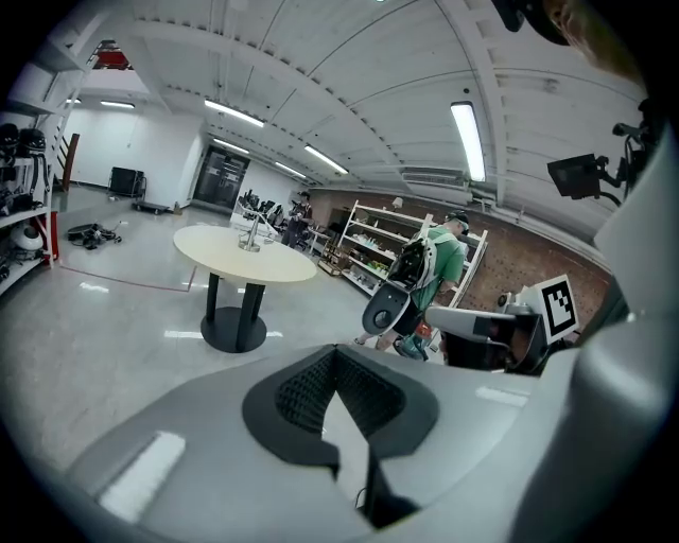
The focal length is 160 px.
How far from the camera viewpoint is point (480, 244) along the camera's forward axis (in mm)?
1900

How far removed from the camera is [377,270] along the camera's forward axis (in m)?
3.538

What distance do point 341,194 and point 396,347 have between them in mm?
5356

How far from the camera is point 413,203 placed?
138.29 inches

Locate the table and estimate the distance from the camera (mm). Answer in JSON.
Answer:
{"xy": [249, 258], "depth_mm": 865}

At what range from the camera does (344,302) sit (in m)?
2.738

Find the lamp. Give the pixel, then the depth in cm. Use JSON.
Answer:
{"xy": [253, 228], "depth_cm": 98.5}

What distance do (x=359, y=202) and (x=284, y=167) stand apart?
302.0cm

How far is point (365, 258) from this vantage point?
150.38 inches

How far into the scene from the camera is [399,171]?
2923mm

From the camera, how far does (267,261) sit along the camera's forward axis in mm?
941

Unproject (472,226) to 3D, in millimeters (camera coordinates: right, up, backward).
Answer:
(2706, 819, -2482)

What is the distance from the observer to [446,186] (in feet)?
7.631

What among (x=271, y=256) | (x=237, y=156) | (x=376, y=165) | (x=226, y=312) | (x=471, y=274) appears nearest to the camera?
(x=271, y=256)

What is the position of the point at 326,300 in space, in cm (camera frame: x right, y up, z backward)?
(-12.1, -52.3, -253.5)

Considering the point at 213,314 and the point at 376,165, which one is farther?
the point at 376,165

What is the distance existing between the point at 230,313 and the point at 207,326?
28.5cm

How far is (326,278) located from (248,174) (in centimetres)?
524.5

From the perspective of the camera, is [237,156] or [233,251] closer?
[233,251]
